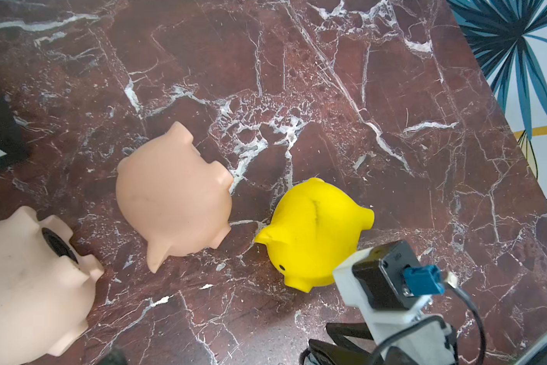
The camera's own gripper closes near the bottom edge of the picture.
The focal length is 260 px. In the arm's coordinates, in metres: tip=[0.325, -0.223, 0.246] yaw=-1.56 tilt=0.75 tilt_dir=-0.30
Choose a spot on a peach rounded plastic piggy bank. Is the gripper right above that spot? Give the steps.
Peach rounded plastic piggy bank: pixel (9, 283)
Where the gripper would land: (201, 303)
Error right in the picture ~ -0.148 m
Error up in the picture ~ 0.024 m
Picture right, in the arm's axes = (cos(yaw), sin(yaw)) = (cos(-1.56), sin(-1.56)) = (0.011, -1.000)
Picture up, in the arm's axes = (-sin(yaw), cos(yaw)) = (1.000, 0.011)
Move = error right * picture right + error up * picture up = -0.148 * (0.011, -1.000) + 0.024 * (1.000, 0.011) = (0.022, 0.148) m
Goal = tip + move = (0.325, -0.223) + (0.022, 0.148) = (0.347, -0.075) m
Length of the move = sqrt(0.022**2 + 0.148**2) = 0.150 m
Lined up (within 0.02 m)? 0.150 >= 0.02, so no
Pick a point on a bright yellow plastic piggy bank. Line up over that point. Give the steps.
Bright yellow plastic piggy bank: pixel (310, 235)
Where the gripper would land: (201, 303)
Error right in the picture ~ 0.098 m
Error up in the picture ~ 0.065 m
Picture right, in the arm's axes = (cos(yaw), sin(yaw)) = (cos(-1.56), sin(-1.56)) = (0.011, -1.000)
Picture up, in the arm's axes = (-sin(yaw), cos(yaw)) = (1.000, 0.011)
Move = error right * picture right + error up * picture up = 0.098 * (0.011, -1.000) + 0.065 * (1.000, 0.011) = (0.066, -0.097) m
Goal = tip + move = (0.325, -0.223) + (0.066, -0.097) = (0.391, -0.320) m
Length of the move = sqrt(0.066**2 + (-0.097)**2) = 0.117 m
Lined up before moving (within 0.02 m)? 0.117 >= 0.02, so no
